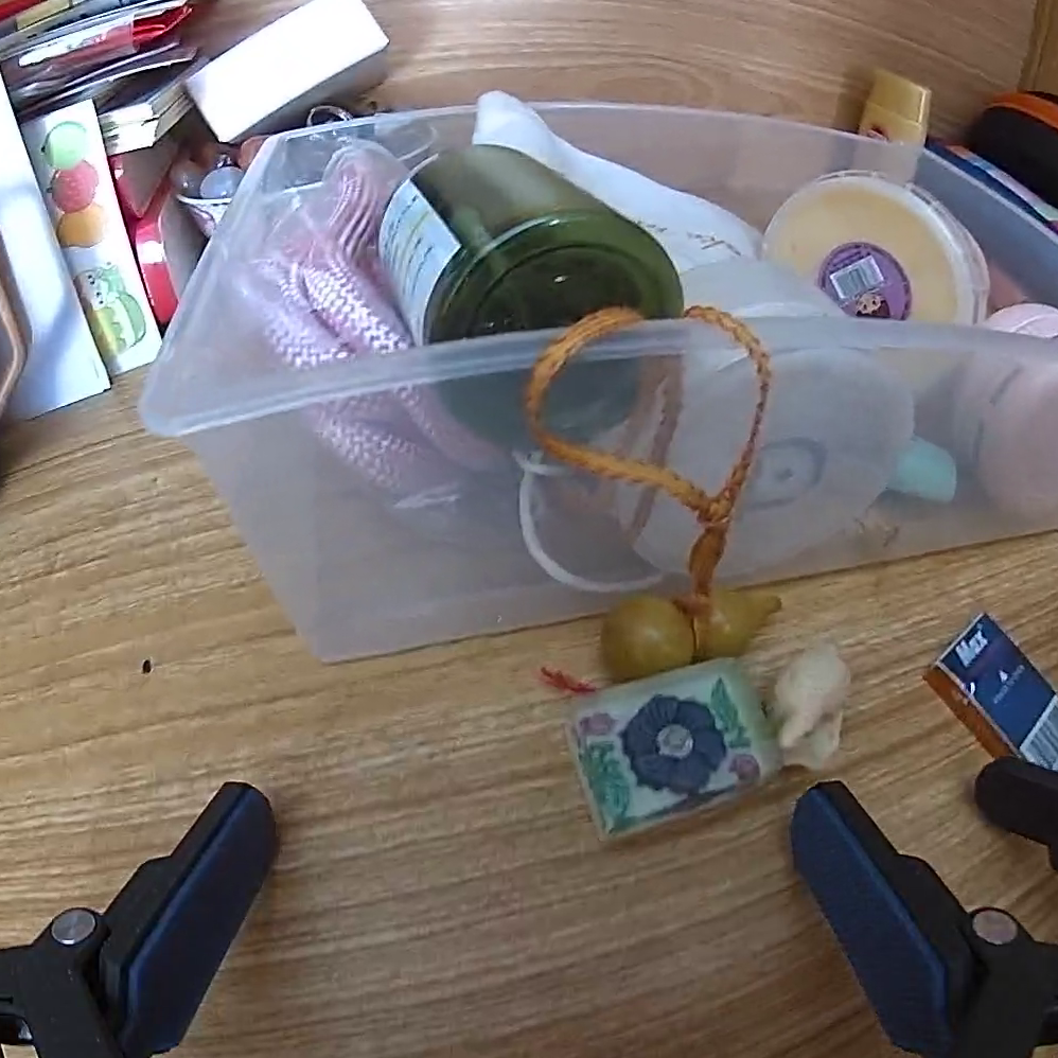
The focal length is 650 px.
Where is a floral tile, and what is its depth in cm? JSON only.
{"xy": [669, 760], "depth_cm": 11.2}
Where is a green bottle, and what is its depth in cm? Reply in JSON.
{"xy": [526, 241], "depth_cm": 7.7}
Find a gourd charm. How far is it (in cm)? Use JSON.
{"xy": [685, 633], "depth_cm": 12.4}
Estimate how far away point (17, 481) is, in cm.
16.9
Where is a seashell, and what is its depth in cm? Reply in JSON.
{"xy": [812, 702], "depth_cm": 11.7}
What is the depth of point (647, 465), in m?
0.092
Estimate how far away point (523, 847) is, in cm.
11.5
